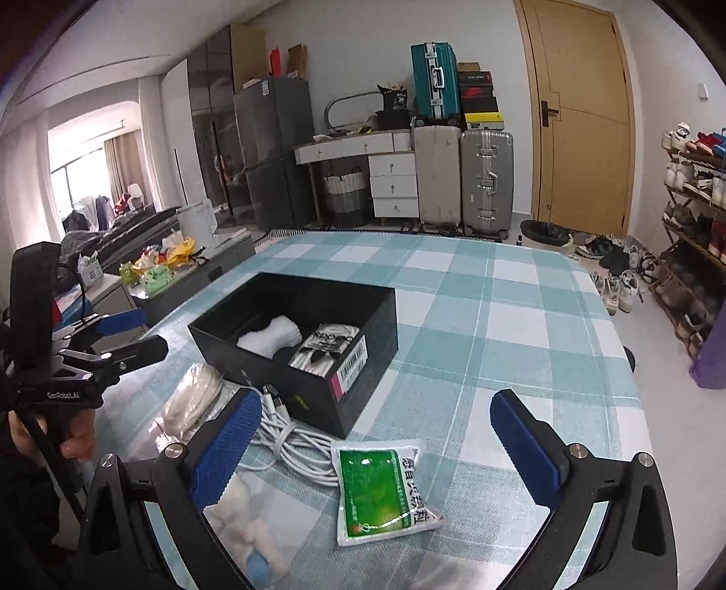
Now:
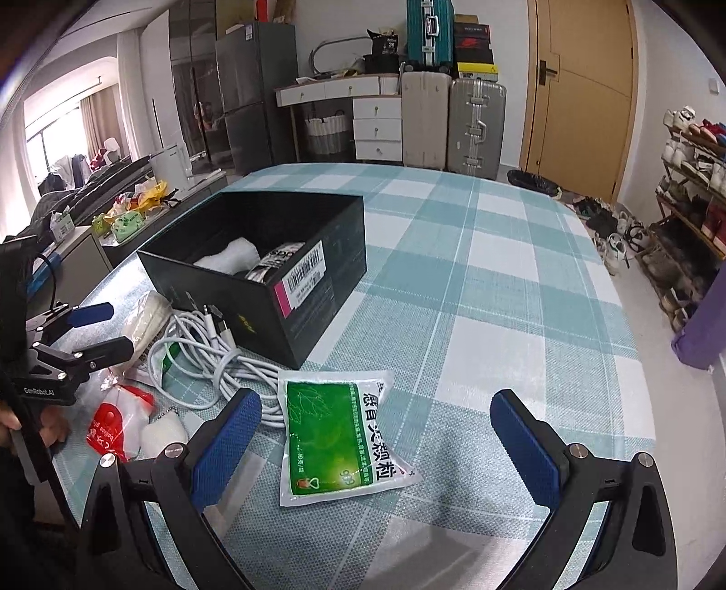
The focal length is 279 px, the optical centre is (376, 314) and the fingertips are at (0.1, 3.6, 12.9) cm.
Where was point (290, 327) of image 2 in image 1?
[341, 408]
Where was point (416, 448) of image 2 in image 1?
[444, 499]
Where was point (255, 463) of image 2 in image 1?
[312, 514]
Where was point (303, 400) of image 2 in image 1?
[354, 465]
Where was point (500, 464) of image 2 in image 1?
[512, 507]
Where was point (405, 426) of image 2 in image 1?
[436, 482]
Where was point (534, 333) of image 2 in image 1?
[543, 397]
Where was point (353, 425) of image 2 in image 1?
[395, 483]
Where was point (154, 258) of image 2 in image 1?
[205, 335]
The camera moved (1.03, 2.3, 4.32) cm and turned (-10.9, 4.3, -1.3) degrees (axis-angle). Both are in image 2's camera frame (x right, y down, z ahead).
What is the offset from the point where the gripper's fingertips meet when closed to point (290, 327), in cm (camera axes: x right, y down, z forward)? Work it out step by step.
In image 1: (341, 408)
Lens distortion: small
With the camera's turn undone = (341, 408) rotated by (10.9, -4.3, 1.3) degrees = (320, 352)
Disparity in x = 320 − 290 = 30 px
Pixels from centre = 320 − 376 = -56 px
Depth = (focal length × move right − pixels from centre × move ahead) ÷ disparity = (279 × 1.03 − (-56) × 4.32) ÷ 30 = (287.37 − (-241.92)) ÷ 30 = 529.29 ÷ 30 = 17.6 cm
Right of the camera ≈ -5.6 cm
Down from the camera ≈ 0.9 cm
From the fingertips = (right, down, depth) − fingertips = (-5.6, 0.9, 17.6) − (0.1, 3.6, 12.9) = (-5.7, -2.7, 4.7) cm
Between the fingers? no
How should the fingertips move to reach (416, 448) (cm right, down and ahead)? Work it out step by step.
In image 1: (444, 499)
Lens distortion: too large to triangulate
Depth by eye ≈ 15.3 cm
Right of the camera ≈ 2.4 cm
Down from the camera ≈ 8.1 cm
From the fingertips = (right, down, depth) − fingertips = (2.4, 8.1, 15.3) − (0.1, 3.6, 12.9) = (2.3, 4.5, 2.4) cm
Between the fingers? no
